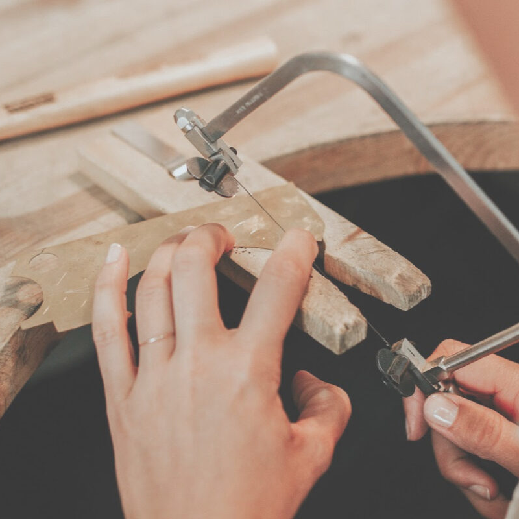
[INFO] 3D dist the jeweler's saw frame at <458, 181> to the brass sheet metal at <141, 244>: 170 mm
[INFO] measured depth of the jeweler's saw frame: 324 mm
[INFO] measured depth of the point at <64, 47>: 598 mm
